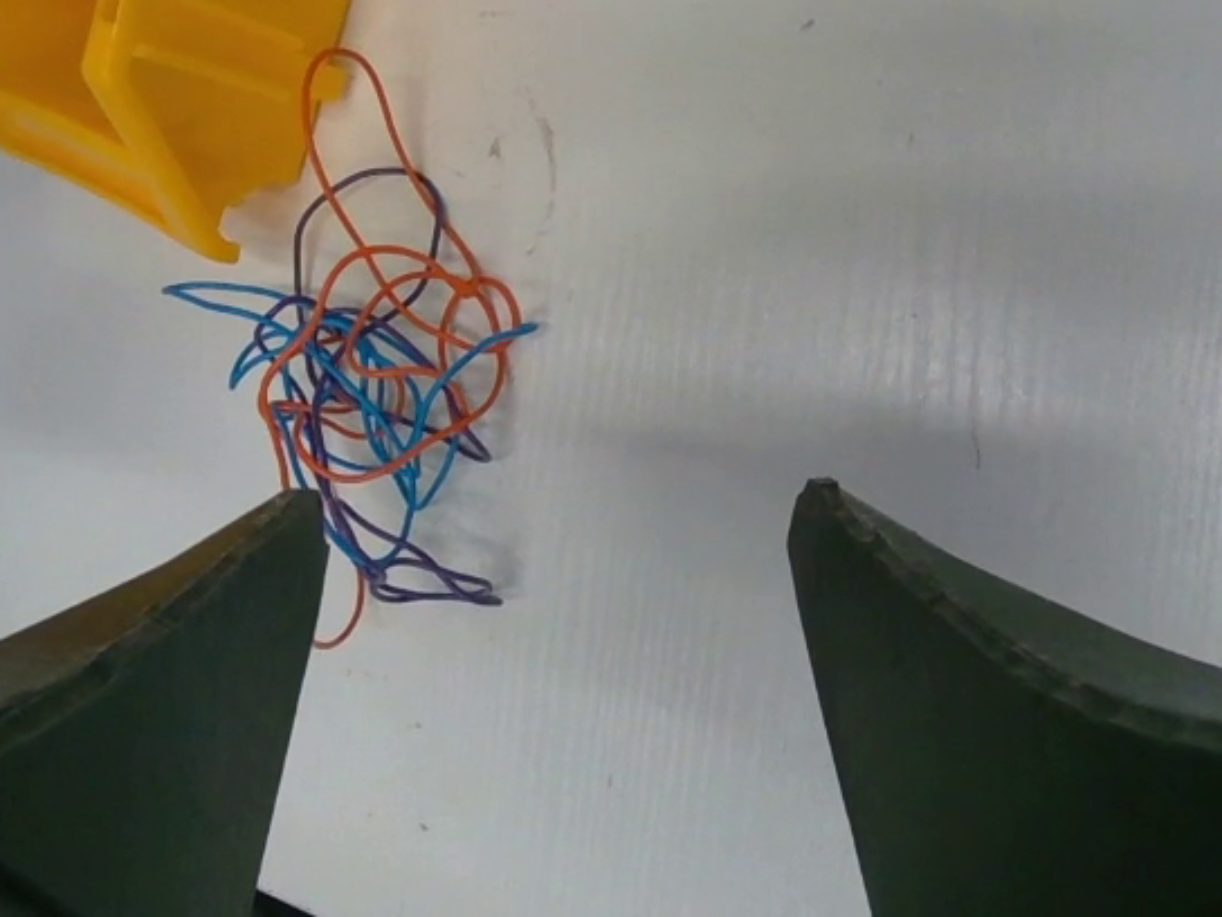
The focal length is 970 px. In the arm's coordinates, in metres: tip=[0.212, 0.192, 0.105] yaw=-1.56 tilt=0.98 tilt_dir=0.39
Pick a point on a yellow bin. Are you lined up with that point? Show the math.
Yellow bin: at (124, 75)
Going straight down, the gripper lands at: (749, 461)
Gap right in the image ≈ -0.121 m
Gap up in the image ≈ 0.089 m
Image right, in the arm's axes = (cos(yaw), sin(yaw)) = (cos(-1.56), sin(-1.56)) = (0.011, -1.000)
Image up, in the arm's axes = (-sin(yaw), cos(yaw)) = (1.000, 0.011)
Move = gap right × image right + gap up × image up = -0.121 × (0.011, -1.000) + 0.089 × (1.000, 0.011) = (0.088, 0.122) m
New position = tip + move = (0.212, 0.192) + (0.088, 0.122) = (0.300, 0.314) m
Distance to move = √(0.088² + 0.122²) = 0.150 m
Lined up (within 0.02 m)? 0.150 ≥ 0.02, so no
